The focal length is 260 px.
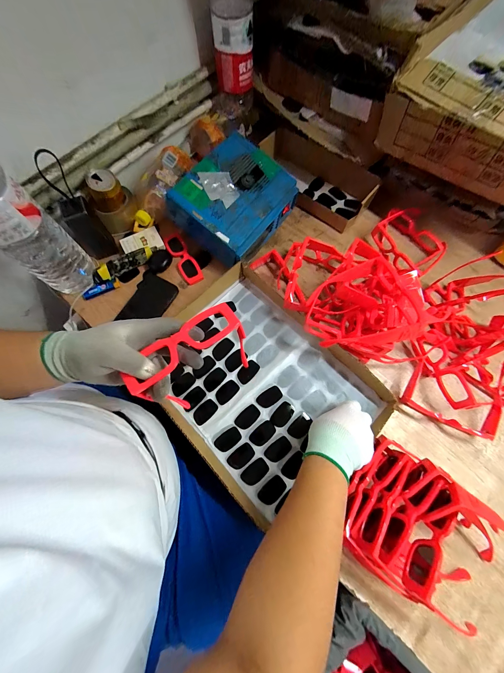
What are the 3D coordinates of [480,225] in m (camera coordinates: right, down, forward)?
(0.557, -0.270, 0.628)

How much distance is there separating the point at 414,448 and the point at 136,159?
87.8 centimetres

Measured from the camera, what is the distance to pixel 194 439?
471 mm

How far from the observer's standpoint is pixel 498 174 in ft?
1.427

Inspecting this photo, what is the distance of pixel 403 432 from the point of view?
1.603 ft

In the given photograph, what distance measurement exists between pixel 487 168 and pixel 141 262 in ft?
2.257

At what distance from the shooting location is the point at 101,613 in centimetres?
19.5

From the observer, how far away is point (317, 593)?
0.251 metres

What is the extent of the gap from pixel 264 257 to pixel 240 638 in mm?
580

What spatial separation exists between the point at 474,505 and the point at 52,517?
19.32 inches

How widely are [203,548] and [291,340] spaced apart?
1.268 ft

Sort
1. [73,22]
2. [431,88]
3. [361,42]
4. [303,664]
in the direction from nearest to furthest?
[303,664] < [73,22] < [431,88] < [361,42]

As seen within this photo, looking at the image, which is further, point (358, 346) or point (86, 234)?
point (86, 234)

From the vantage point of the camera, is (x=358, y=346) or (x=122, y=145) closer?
(x=358, y=346)

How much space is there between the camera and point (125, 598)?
8.73 inches

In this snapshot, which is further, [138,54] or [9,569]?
[138,54]

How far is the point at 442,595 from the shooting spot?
0.407m

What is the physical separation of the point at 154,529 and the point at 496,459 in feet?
1.922

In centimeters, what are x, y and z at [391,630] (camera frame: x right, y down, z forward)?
(21.4, 45.1, 39.5)

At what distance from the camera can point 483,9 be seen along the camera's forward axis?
0.490 meters

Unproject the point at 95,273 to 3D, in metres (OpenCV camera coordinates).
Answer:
(-0.345, -0.140, 0.568)

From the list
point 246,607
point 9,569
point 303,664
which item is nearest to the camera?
point 9,569

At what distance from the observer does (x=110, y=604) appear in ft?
0.675
